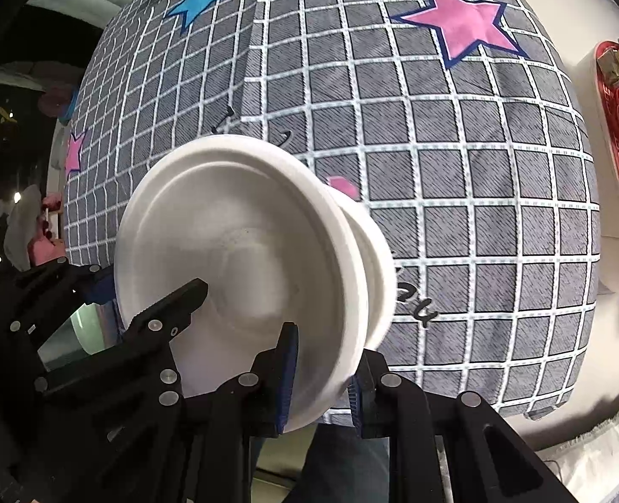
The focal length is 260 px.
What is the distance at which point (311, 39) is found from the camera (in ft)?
0.77

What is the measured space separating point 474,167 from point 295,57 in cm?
22.7

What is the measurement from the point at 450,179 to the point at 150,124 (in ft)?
1.34

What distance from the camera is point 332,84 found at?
233mm

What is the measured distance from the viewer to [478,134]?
0.640 ft

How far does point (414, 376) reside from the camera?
9.06 inches

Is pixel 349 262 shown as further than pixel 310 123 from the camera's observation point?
No

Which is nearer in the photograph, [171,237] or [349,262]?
[349,262]

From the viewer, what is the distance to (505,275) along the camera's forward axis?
196 mm

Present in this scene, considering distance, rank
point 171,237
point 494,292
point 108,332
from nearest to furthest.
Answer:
1. point 171,237
2. point 494,292
3. point 108,332

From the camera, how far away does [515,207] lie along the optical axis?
18.8 cm

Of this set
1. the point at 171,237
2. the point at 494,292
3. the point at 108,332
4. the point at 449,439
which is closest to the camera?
the point at 449,439

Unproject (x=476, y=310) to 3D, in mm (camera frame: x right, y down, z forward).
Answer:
(159, 56, 209)

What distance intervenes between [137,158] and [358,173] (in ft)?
1.10

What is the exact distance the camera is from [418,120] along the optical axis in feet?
0.70

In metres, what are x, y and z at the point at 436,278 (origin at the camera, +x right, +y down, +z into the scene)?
(0.116, 0.024, 0.220)

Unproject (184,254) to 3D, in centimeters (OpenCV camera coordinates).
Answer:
(-8.0, 0.1, 15.3)

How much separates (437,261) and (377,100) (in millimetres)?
168

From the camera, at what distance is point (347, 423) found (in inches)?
9.90

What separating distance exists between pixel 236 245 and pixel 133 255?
6.8 cm

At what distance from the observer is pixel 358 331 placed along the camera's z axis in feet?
0.31

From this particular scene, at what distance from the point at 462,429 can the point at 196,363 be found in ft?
0.47

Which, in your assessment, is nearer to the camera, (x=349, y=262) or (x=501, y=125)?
(x=349, y=262)
